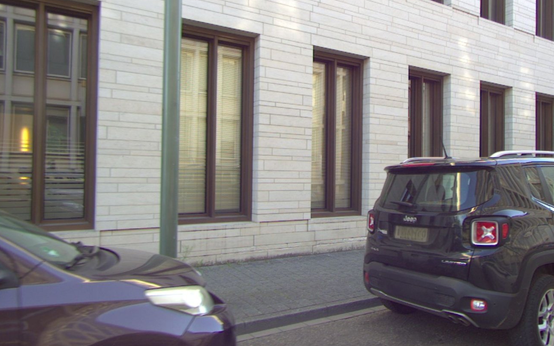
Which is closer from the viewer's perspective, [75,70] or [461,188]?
[461,188]

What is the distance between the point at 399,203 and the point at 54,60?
9697mm

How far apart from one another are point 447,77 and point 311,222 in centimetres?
473

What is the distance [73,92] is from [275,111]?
618 cm

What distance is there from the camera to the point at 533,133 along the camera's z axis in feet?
37.9

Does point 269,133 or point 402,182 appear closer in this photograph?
point 402,182

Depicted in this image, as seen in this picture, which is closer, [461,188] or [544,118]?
[461,188]

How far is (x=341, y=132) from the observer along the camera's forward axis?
8353 millimetres

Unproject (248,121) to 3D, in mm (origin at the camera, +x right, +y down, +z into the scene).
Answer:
(-460, -833, 7169)

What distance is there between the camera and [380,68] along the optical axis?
27.4ft

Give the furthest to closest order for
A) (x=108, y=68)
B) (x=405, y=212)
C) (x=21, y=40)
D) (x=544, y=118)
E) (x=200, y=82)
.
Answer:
(x=544, y=118), (x=21, y=40), (x=200, y=82), (x=108, y=68), (x=405, y=212)

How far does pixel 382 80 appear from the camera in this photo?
27.3 feet

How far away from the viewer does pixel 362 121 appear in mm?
8260

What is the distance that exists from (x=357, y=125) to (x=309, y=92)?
55.4 inches

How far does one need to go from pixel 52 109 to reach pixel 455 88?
983cm

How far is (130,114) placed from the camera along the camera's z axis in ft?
19.9

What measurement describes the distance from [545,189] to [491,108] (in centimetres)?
809

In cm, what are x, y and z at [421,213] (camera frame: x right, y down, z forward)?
(126, 34, 360)

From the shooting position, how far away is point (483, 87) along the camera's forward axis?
33.8 feet

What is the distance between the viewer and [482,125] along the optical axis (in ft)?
34.1

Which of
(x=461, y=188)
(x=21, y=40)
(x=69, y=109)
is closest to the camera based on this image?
(x=461, y=188)

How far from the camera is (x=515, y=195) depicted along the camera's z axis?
3389 mm

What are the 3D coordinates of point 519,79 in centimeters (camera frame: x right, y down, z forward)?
(640, -236, 1065)
